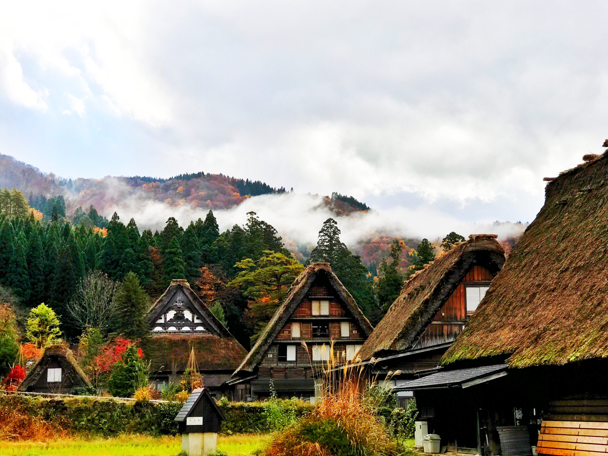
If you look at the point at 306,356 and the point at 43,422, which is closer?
the point at 43,422

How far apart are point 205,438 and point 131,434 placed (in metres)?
6.00

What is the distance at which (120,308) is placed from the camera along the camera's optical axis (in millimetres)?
40219

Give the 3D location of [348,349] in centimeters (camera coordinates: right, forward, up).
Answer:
(232, 3547, -630)

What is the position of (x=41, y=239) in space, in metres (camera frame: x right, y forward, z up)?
(-30.04, 78.19, -1.34)

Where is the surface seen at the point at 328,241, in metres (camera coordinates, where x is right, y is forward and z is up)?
(2.19, 61.66, -1.26)

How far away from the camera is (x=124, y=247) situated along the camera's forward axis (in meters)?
70.0

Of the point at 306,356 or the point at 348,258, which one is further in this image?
the point at 348,258

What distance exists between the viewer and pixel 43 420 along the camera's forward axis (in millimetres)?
20734

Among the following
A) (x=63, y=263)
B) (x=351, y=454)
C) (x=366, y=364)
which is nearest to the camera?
(x=351, y=454)

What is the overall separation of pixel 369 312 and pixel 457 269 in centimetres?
3032

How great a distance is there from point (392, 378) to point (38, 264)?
52.9 metres

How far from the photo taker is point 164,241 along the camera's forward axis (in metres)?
72.1

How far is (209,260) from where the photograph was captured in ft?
240

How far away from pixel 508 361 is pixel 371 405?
3255 mm

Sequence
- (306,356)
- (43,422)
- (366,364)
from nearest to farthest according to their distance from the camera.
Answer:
(43,422)
(366,364)
(306,356)

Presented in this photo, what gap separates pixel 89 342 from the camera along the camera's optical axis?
42219 mm

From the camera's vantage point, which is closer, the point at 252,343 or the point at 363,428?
the point at 363,428

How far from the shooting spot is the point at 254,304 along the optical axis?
186ft

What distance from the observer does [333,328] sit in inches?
1388

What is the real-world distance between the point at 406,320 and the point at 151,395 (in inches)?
379

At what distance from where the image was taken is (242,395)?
36.8m

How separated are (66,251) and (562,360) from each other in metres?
63.0
